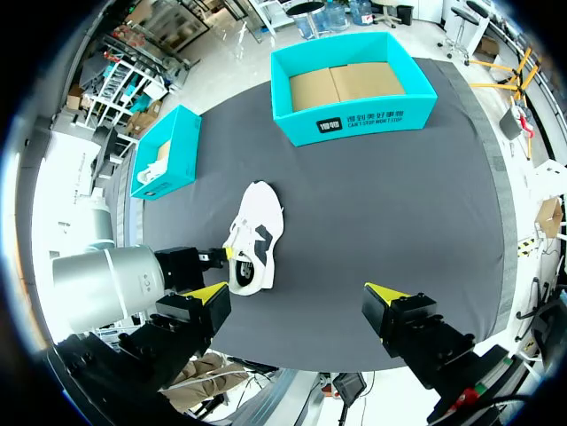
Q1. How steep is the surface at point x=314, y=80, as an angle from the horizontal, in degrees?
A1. 1

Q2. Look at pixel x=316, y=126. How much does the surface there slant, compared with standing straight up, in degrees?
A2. 2

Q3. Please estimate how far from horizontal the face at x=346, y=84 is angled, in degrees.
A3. 1

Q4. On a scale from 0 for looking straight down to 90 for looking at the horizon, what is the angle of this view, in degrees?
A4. 23

